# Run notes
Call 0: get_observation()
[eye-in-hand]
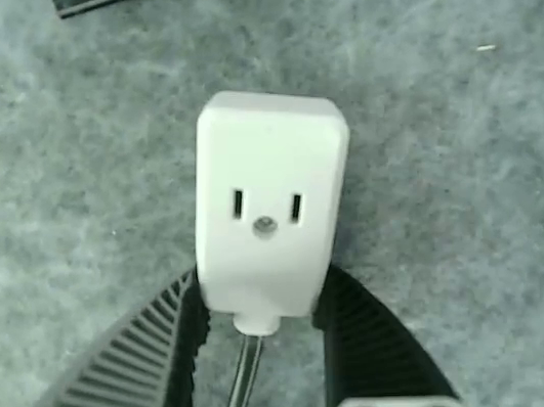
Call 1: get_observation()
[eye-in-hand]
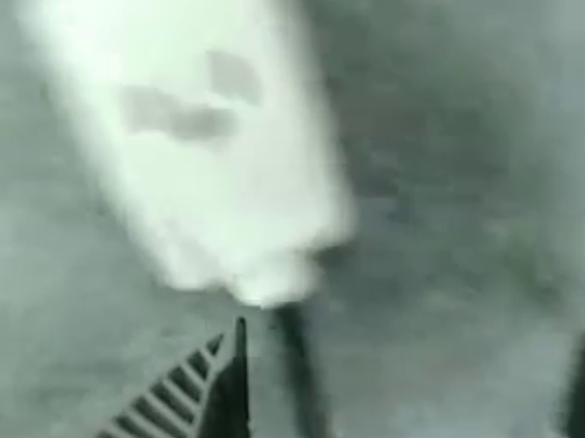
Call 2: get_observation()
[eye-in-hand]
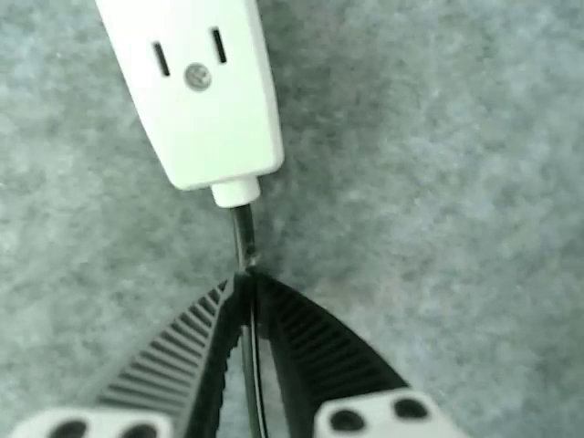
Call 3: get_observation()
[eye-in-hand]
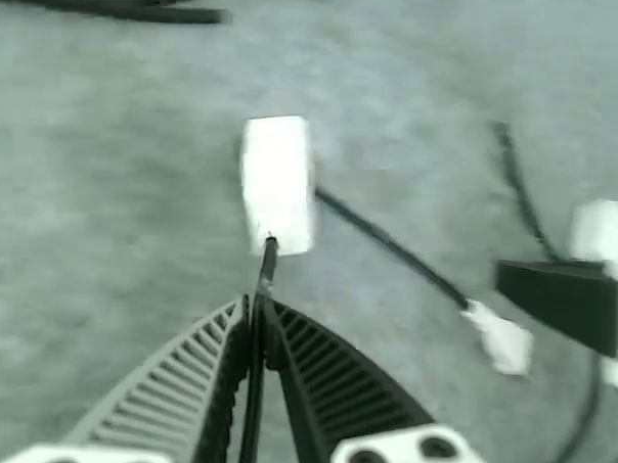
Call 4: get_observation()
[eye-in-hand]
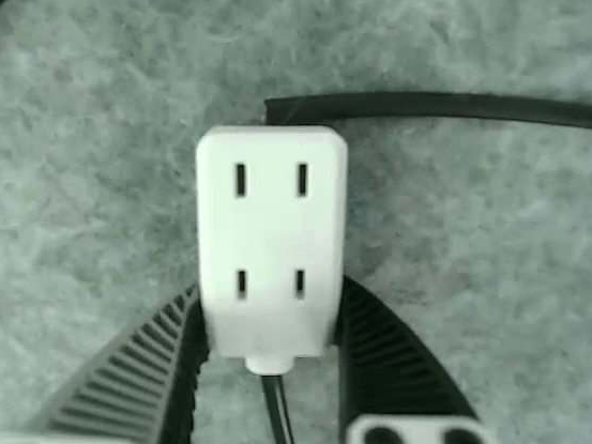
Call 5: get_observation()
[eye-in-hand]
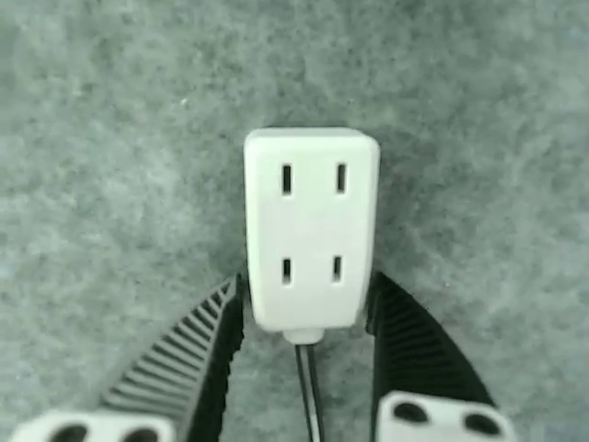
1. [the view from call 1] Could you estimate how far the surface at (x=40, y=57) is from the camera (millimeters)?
About 135 mm from the camera.
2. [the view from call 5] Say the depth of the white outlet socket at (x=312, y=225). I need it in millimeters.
I'd say 101 mm.
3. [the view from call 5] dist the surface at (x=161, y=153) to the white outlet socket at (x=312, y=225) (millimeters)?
Looks like 46 mm.
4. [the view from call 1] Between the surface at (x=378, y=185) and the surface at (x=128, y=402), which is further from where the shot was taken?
The surface at (x=378, y=185), it's more distant.
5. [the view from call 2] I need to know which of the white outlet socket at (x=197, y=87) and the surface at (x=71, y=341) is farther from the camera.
The surface at (x=71, y=341) is the more distant one.
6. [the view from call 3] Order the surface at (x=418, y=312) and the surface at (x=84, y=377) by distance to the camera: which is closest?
Closer: the surface at (x=84, y=377)
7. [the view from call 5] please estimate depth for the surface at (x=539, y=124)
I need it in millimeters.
About 116 mm from the camera.
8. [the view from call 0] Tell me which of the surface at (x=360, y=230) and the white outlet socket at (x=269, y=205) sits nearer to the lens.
The white outlet socket at (x=269, y=205), I think.
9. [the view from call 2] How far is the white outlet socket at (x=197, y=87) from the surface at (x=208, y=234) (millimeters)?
Approximately 45 mm.
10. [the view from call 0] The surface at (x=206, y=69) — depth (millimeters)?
118 mm, roughly.
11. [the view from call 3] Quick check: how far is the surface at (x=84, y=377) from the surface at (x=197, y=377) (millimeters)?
It comes to 64 mm.
